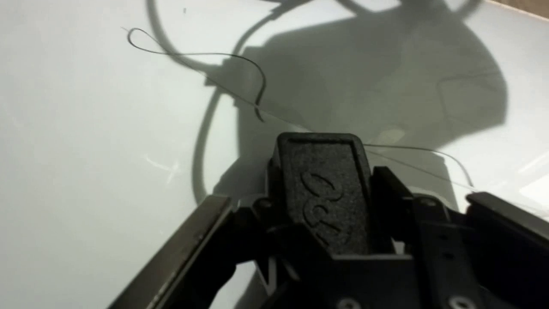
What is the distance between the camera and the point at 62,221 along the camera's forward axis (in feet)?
0.61

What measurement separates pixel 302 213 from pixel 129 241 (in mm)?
111

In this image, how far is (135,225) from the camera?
19.2 centimetres

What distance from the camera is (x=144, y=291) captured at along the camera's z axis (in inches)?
3.15

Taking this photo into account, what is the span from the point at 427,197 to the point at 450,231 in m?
0.03

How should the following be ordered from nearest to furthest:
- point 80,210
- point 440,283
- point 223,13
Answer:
point 440,283 < point 80,210 < point 223,13

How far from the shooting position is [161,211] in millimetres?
198

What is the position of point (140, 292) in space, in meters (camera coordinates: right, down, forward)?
(-0.034, 0.035, 0.080)

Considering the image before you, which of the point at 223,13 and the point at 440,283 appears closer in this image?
the point at 440,283

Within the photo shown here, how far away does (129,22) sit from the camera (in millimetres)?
256

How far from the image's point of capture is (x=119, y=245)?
186mm

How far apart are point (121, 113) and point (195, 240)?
15.9cm

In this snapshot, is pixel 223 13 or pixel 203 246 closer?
pixel 203 246

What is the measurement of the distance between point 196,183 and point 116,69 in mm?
110

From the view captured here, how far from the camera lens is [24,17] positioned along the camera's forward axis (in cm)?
23.9

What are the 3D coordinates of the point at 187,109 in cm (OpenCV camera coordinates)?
(-6.4, -3.4, 23.3)

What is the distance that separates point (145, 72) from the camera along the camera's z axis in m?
0.24

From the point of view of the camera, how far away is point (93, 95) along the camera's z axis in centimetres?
22.4

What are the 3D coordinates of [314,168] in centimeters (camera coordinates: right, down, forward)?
(2.1, 0.7, 16.1)

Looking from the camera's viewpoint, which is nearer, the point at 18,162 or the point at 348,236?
the point at 348,236

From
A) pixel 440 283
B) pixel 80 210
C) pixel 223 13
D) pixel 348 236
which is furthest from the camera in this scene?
pixel 223 13

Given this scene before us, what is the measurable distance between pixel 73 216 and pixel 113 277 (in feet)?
0.15

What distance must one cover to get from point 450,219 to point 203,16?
0.25 m
